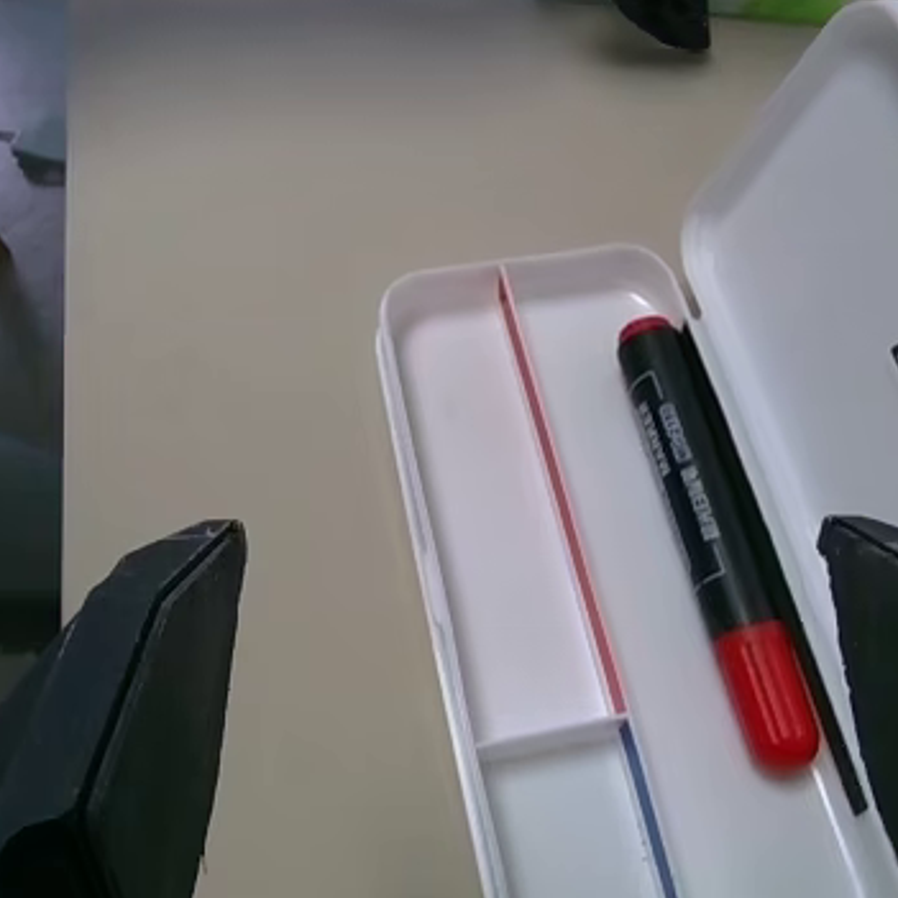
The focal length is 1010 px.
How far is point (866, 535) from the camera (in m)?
0.106
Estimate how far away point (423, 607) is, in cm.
24.7
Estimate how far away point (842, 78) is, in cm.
23.5
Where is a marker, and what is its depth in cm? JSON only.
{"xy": [756, 651], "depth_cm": 22.8}
